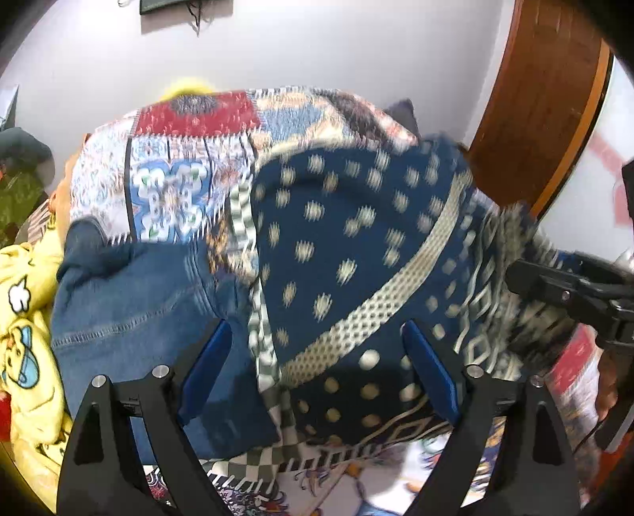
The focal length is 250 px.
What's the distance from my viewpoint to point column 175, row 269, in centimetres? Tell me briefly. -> The distance between the lens and point column 175, row 269 is 26.2 centimetres.
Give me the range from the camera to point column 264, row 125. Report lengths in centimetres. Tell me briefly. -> In this image, the depth of point column 264, row 125 is roughly 38.8 centimetres.
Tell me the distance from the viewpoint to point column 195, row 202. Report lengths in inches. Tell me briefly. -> The z-distance from the camera to point column 195, row 202 is 12.6 inches.
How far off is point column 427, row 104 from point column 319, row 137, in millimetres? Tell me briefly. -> The distance from point column 319, row 137 to point column 427, row 104 is 1541 millimetres.
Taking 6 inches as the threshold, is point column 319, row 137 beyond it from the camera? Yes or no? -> yes
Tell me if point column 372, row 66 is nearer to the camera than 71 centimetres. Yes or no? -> no
